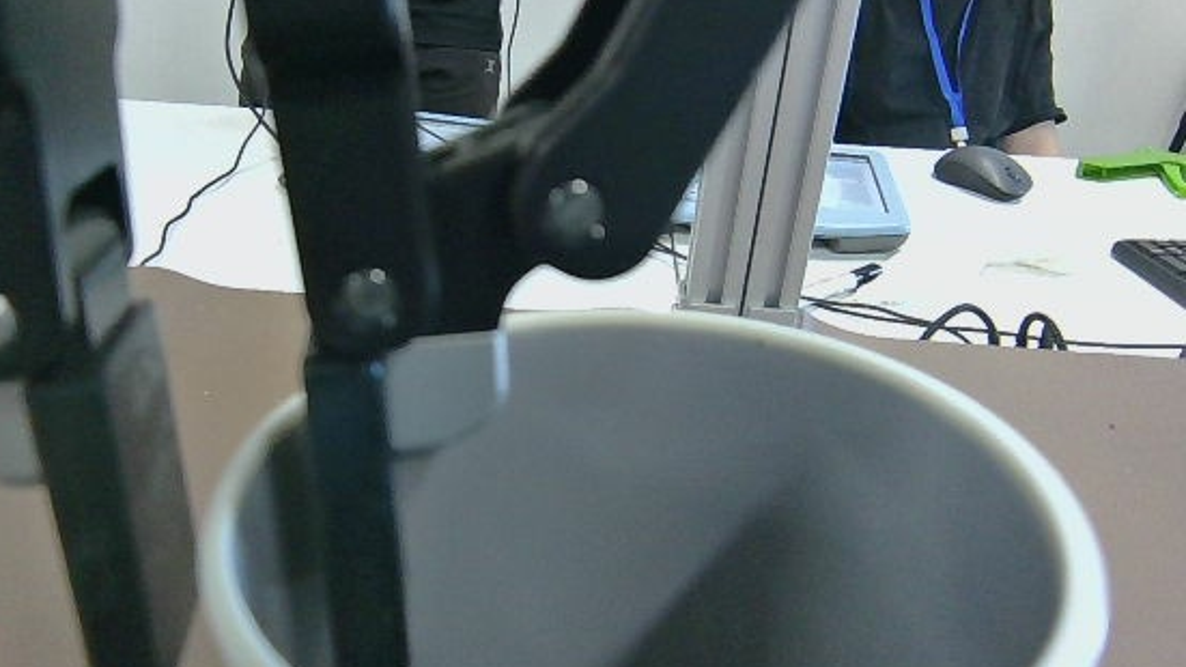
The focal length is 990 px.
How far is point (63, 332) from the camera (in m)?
0.094
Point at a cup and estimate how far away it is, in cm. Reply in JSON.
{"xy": [739, 571], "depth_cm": 14.3}
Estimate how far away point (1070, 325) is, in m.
0.828
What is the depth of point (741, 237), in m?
0.538
